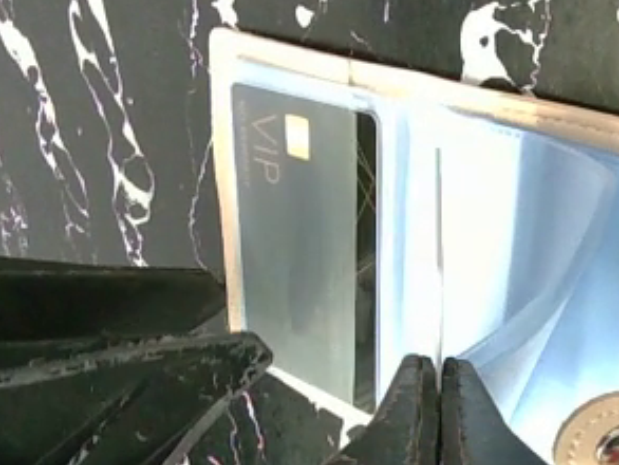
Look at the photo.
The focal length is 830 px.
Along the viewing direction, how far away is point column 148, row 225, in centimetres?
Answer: Approx. 30.4 cm
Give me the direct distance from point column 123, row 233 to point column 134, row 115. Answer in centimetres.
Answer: Approx. 5.0 cm
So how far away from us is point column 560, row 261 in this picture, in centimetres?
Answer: Approx. 17.5 cm
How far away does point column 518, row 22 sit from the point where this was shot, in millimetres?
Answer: Approx. 172 mm
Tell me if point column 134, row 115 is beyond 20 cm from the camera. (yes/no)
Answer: Yes
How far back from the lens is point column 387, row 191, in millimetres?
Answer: Approx. 205 mm
